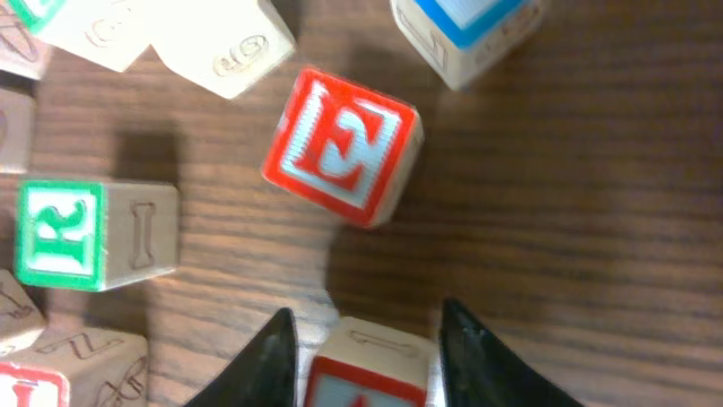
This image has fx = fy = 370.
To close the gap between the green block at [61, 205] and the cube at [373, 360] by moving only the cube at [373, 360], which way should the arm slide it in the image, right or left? left
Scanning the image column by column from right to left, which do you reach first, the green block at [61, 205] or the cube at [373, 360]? the cube
